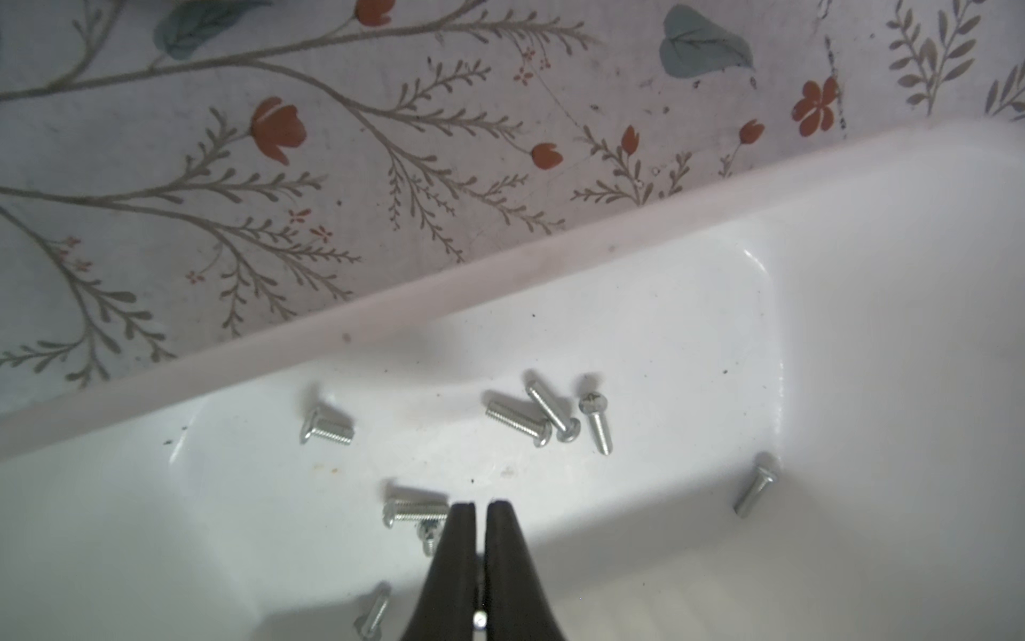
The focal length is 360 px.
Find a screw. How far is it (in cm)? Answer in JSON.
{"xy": [499, 412], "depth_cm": 12.3}
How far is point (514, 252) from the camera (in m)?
0.111
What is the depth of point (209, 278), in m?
0.105
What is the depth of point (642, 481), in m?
0.134
